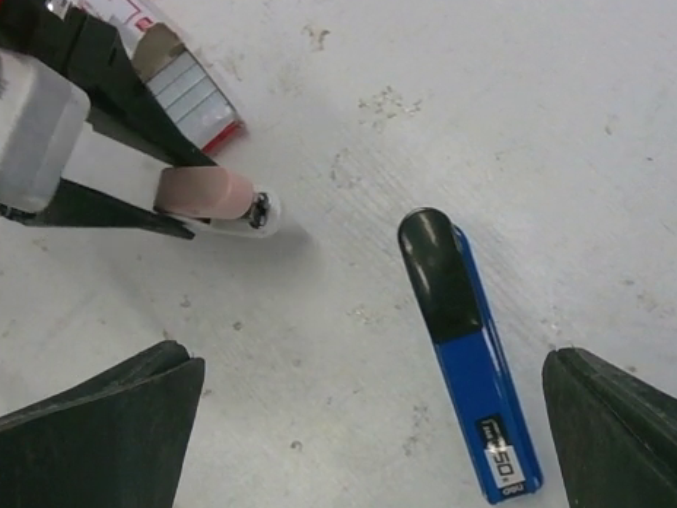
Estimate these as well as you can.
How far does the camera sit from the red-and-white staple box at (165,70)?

426 mm

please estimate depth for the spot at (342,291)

367 mm

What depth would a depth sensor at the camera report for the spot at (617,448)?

102 mm

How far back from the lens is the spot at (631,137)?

343 mm

